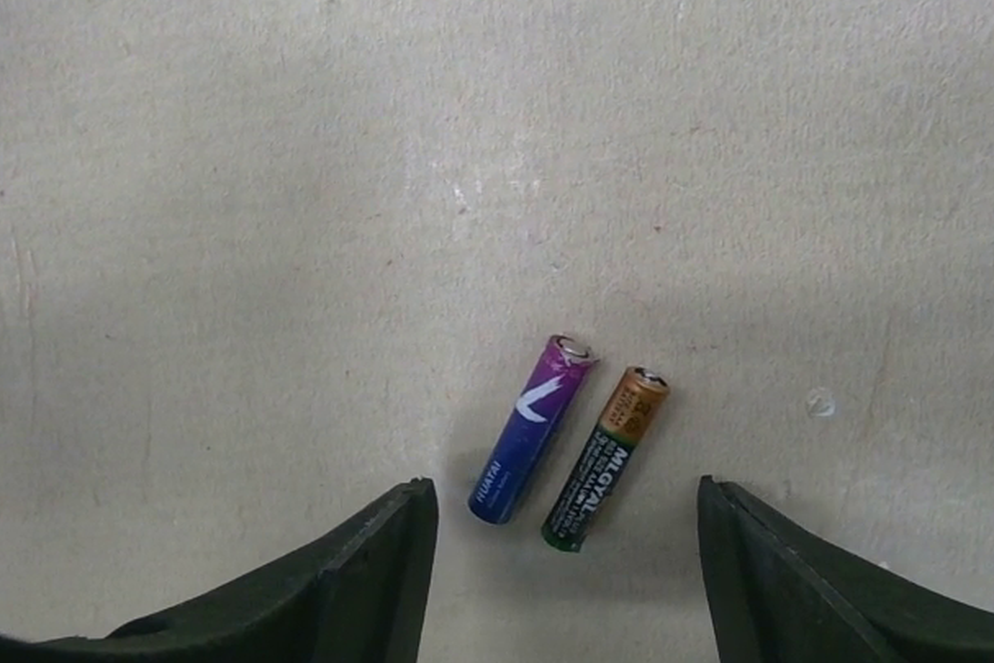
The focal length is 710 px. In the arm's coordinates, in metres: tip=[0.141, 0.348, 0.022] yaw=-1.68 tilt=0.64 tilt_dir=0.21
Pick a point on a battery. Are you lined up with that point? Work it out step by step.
Battery: pixel (642, 390)
Spot straight below the gripper: (568, 498)
Error right in the picture ≈ 0.015 m
Error up in the picture ≈ 0.024 m
Picture right, in the arm's axes = (cos(yaw), sin(yaw)) = (cos(-1.68), sin(-1.68)) = (-0.109, -0.994)
Picture up, in the arm's axes = (-sin(yaw), cos(yaw)) = (0.994, -0.109)
Move = error right × picture right + error up × picture up = 0.015 × (-0.109, -0.994) + 0.024 × (0.994, -0.109) = (0.022, -0.018) m
Target = tip + move = (0.141, 0.348) + (0.022, -0.018) = (0.163, 0.330) m
Length of the move = √(0.022² + (-0.018)²) = 0.028 m
Lined up (within 0.02 m)? 0.028 ≥ 0.02, so no
